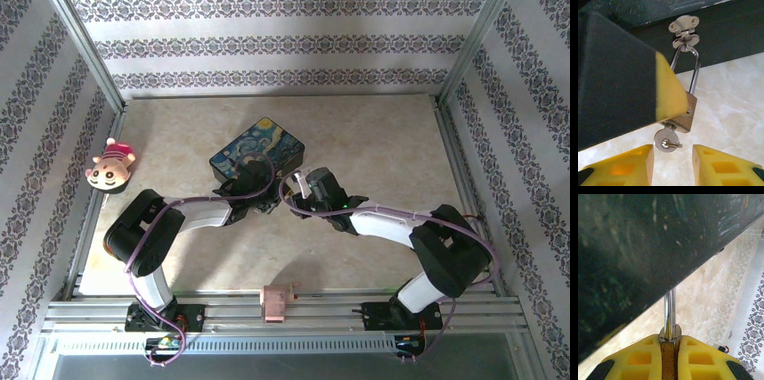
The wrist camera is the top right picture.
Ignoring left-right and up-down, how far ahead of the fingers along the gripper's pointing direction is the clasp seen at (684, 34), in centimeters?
I'd say 6.0cm.
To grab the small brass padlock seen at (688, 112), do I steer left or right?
From what I can see, right.
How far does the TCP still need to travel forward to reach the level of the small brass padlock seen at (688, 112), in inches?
Around 0.7in forward.
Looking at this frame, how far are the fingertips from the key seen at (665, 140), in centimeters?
Roughly 0.9cm.
